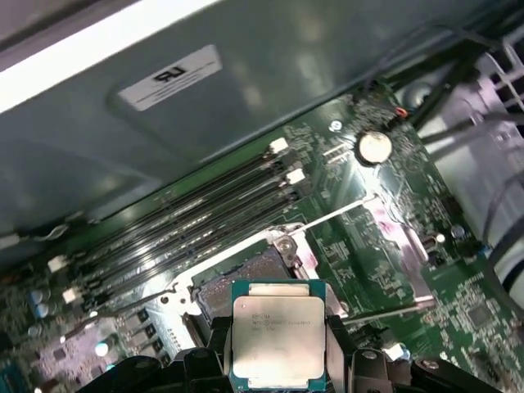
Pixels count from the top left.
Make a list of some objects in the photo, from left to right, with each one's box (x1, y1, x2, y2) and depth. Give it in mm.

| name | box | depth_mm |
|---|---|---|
| green motherboard | [0, 87, 524, 392] | 206 |
| black cable | [60, 289, 176, 343] | 202 |
| black memory slot | [78, 171, 275, 275] | 202 |
| black memory slot | [82, 155, 273, 260] | 203 |
| black memory slot | [87, 183, 282, 290] | 201 |
| metal CPU socket | [232, 284, 326, 389] | 148 |
| black cable | [386, 2, 523, 91] | 197 |
| black cable | [409, 5, 524, 131] | 212 |
| black cable | [421, 112, 524, 144] | 203 |
| black cable | [483, 215, 524, 320] | 158 |
| black cable | [503, 259, 524, 293] | 204 |

